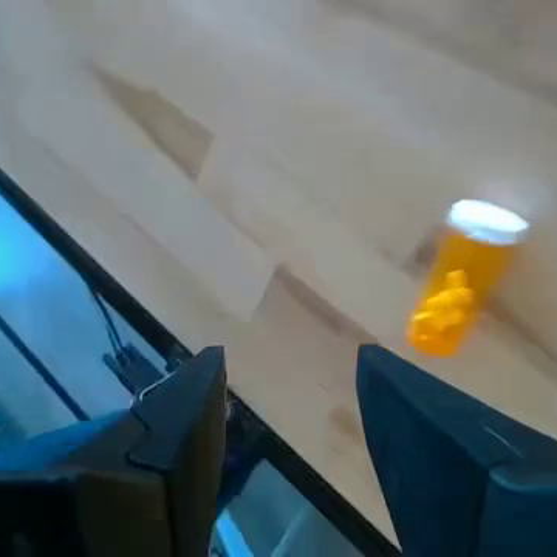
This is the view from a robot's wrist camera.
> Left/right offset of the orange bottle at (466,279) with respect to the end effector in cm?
right by 7.9
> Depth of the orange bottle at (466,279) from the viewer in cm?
20.8
